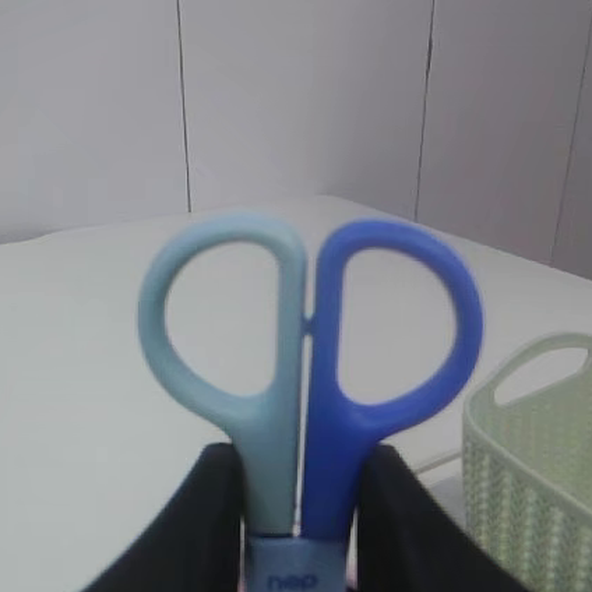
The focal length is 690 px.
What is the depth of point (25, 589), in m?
0.30
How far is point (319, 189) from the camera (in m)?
0.99
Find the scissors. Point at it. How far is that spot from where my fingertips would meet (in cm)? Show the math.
Where the fingertips would meet: at (299, 494), depth ≈ 12.0 cm
Scissors: at (344, 429), depth ≈ 11.2 cm
Ahead = object depth - fingertip depth = 11.2 - 12.0 = -0.8 cm
Right of the fingertips ≈ 0.7 cm
Down from the fingertips ≈ -1.3 cm
Distance = sqrt(ahead^2 + right^2 + down^2) = sqrt((-0.8)^2 + 0.7^2 + (-1.3)^2) = 1.7 cm
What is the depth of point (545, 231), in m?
1.25
